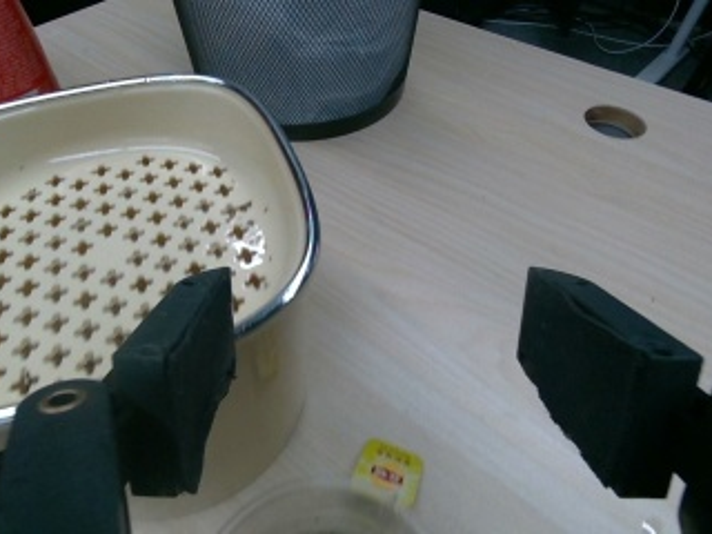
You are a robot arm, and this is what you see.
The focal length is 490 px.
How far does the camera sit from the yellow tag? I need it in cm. 23
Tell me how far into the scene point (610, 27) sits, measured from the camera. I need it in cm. 197
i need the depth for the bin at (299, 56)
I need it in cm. 34
